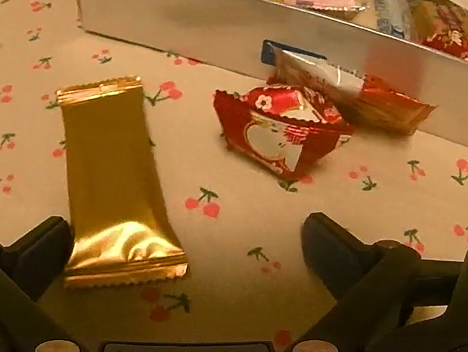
Query: Could you figure out which of the box @ (x=217, y=26) and the red packet @ (x=282, y=125) is farther away? Answer in a sentence.
Result: Comparing how far the box @ (x=217, y=26) and the red packet @ (x=282, y=125) are from the camera, the farther is the box.
Query: Is the red packet @ (x=282, y=125)'s width bigger than 70 mm?
Result: No
